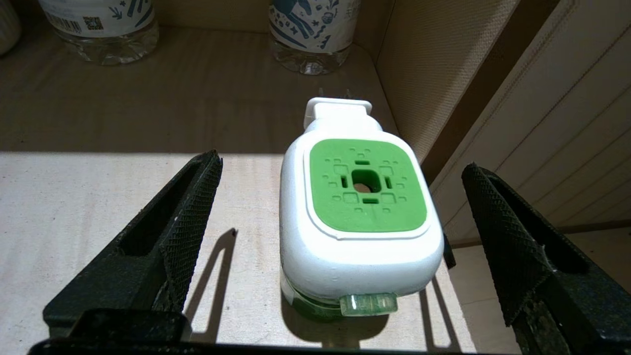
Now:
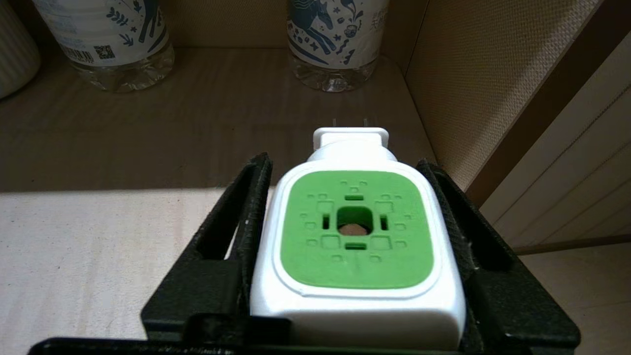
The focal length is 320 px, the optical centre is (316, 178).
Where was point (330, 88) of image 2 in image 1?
[307, 71]
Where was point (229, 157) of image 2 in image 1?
[214, 127]
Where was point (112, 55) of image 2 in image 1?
[101, 27]
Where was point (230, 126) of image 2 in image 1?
[214, 101]
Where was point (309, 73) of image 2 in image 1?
[289, 55]
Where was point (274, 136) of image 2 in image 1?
[255, 111]
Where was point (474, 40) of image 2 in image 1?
[433, 30]
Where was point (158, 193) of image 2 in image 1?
[147, 156]
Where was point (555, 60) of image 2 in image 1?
[490, 45]
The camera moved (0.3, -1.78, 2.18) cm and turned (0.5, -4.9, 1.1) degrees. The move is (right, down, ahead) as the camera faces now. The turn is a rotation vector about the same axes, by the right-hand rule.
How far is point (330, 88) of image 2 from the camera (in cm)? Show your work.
Match in image 1: (307, 71)
Lens distortion: small
With the camera's turn undone = (307, 71) rotated by (-0.5, 4.9, -1.1) degrees = (332, 74)
Disparity in y = 74 - 88 = -14 px
Pixels from centre = 74 - 178 = -104 px
Depth = (focal length * move down - pixels from centre * move ahead) / disparity = (320 * (-1.78) - (-104) * 2.18) / (-14) = (-569.6 - (-226.72)) / (-14) = -342.88 / (-14) = 24.5 cm
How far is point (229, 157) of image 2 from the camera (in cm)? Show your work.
Match in image 1: (214, 127)
Lens distortion: small
With the camera's turn undone = (214, 127) rotated by (-0.5, 4.9, -1.1) degrees = (243, 133)
Disparity in y = 133 - 157 = -24 px
Pixels from centre = 133 - 178 = -45 px
Depth = (focal length * move down - pixels from centre * move ahead) / disparity = (320 * (-1.78) - (-45) * 2.18) / (-24) = (-569.6 - (-98.1)) / (-24) = -471.5 / (-24) = 19.6 cm
